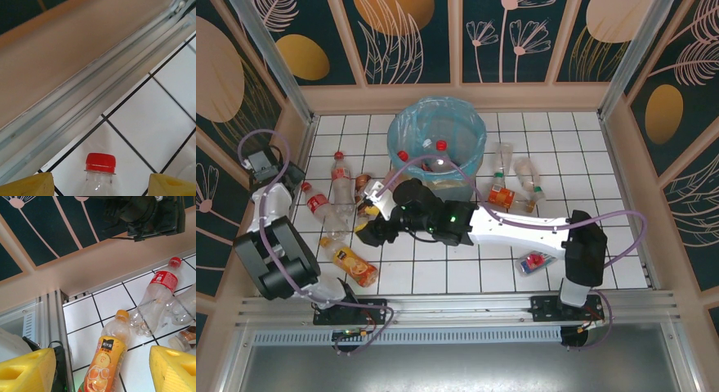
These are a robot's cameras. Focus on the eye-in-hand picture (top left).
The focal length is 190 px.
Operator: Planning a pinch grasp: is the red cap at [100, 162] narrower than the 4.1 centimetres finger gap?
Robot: Yes
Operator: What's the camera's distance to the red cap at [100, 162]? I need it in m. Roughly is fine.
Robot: 0.18 metres, roughly.
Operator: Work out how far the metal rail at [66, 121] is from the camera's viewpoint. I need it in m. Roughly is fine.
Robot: Roughly 0.23 metres.
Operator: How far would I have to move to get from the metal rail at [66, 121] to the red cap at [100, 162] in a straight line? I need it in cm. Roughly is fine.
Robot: 7 centimetres or so.
